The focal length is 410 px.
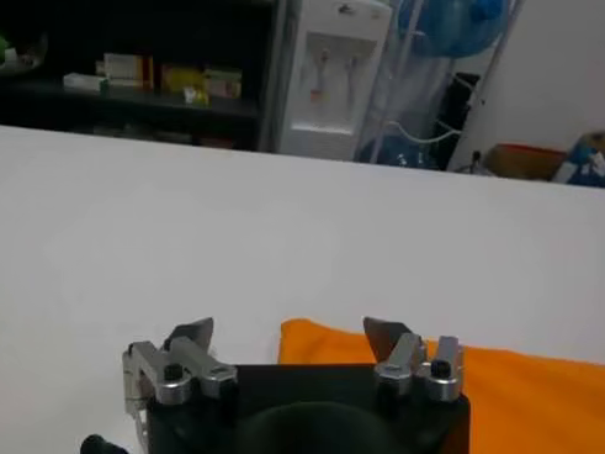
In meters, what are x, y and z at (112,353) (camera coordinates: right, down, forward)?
(-0.107, 0.071, 0.219)

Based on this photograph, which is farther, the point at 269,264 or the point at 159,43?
the point at 159,43

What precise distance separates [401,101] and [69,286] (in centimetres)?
183.9

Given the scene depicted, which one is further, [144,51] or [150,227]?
[144,51]

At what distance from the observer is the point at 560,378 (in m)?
0.266

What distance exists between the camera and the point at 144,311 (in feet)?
0.810

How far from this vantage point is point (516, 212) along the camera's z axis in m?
0.451

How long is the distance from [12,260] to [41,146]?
17.9 centimetres

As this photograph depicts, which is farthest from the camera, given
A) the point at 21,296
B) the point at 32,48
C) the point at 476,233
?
the point at 32,48

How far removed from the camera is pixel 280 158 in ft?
1.504

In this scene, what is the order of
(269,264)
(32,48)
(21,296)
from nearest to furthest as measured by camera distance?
(21,296)
(269,264)
(32,48)

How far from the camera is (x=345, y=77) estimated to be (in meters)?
1.419

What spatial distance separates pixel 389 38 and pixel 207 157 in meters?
1.437

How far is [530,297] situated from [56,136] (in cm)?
47.3

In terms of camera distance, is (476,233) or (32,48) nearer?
(476,233)

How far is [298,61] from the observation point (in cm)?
134.5

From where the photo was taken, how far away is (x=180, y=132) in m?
1.733

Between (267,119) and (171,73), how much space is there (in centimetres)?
41.5

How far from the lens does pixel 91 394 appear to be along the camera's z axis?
198mm

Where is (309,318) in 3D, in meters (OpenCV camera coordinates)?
(0.004, 0.061, 0.268)

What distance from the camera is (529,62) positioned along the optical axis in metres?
1.862

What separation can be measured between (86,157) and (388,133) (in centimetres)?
168.8

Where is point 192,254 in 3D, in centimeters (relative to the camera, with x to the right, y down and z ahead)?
(-8.3, 2.1, 29.9)
